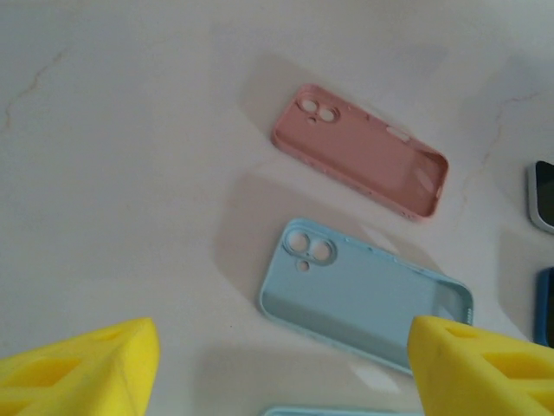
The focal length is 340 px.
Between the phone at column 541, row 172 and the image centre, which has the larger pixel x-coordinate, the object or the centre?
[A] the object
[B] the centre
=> A
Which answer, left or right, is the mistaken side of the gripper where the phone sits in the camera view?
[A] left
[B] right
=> A
